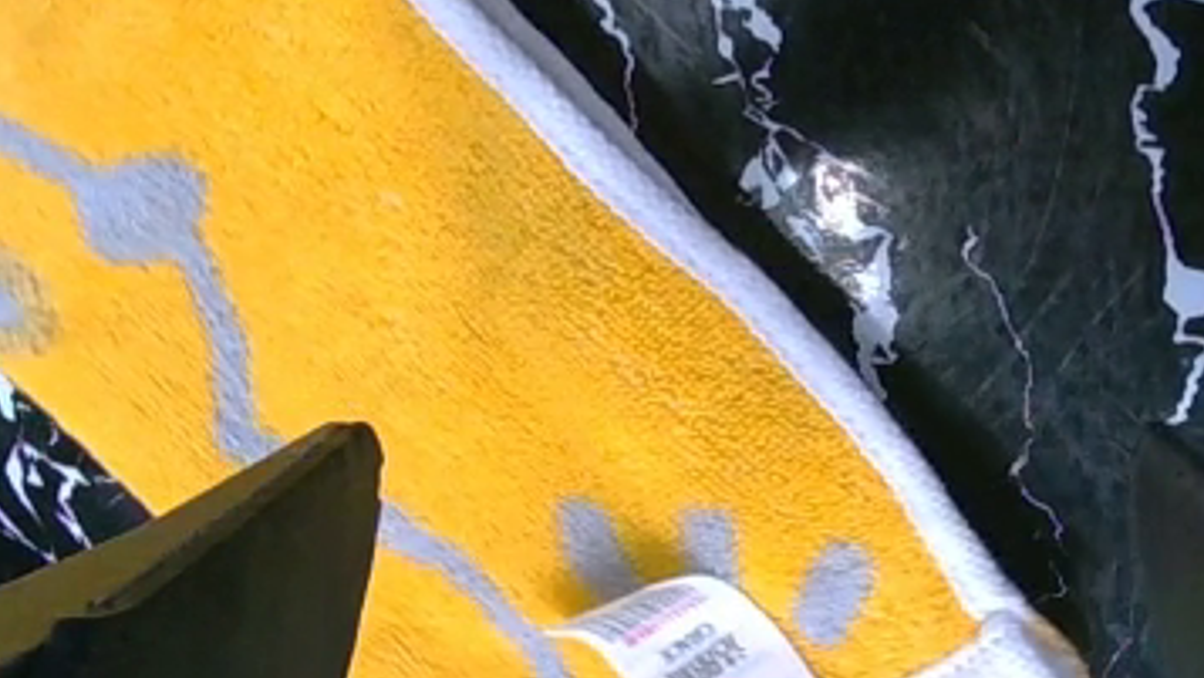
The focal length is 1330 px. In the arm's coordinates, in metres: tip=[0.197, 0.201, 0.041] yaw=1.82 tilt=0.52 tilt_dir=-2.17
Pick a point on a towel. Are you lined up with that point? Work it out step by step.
Towel: at (82, 5)
Where the gripper would land: (824, 347)
Error right in the picture ≈ -0.105 m
Error up in the picture ≈ 0.037 m
Picture right, in the arm's axes = (cos(yaw), sin(yaw)) = (cos(1.82), sin(1.82)) = (-0.247, 0.969)
Picture up, in the arm's axes = (-sin(yaw), cos(yaw)) = (-0.969, -0.247)
Move = error right × picture right + error up × picture up = -0.105 × (-0.247, 0.969) + 0.037 × (-0.969, -0.247) = (-0.010, -0.111) m
New position = tip + move = (0.197, 0.201) + (-0.010, -0.111) = (0.187, 0.090) m
Length of the move = √((-0.010)² + (-0.111)²) = 0.111 m
Lined up (within 0.02 m)? 0.111 ≥ 0.02, so no
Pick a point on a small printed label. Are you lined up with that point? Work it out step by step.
Small printed label: at (709, 669)
Where the gripper would land: (824, 347)
Error right in the picture ≈ -0.017 m
Error up in the picture ≈ -0.061 m
Picture right, in the arm's axes = (cos(yaw), sin(yaw)) = (cos(1.82), sin(1.82)) = (-0.247, 0.969)
Picture up, in the arm's axes = (-sin(yaw), cos(yaw)) = (-0.969, -0.247)
Move = error right × picture right + error up × picture up = -0.017 × (-0.247, 0.969) + (-0.061) × (-0.969, -0.247) = (0.063, -0.001) m
New position = tip + move = (0.197, 0.201) + (0.063, -0.001) = (0.260, 0.200) m
Length of the move = √(0.063² + (-0.001)²) = 0.063 m
Lined up (within 0.02 m)? 0.063 ≥ 0.02, so no
